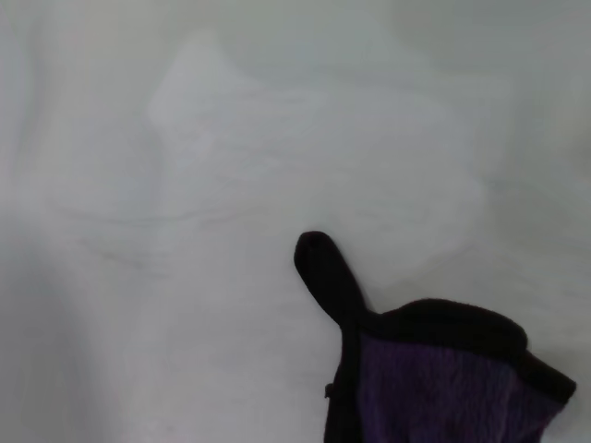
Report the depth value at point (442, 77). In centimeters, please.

21.7 cm

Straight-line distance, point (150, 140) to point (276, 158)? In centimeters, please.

5.5 cm

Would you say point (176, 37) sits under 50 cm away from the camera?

yep

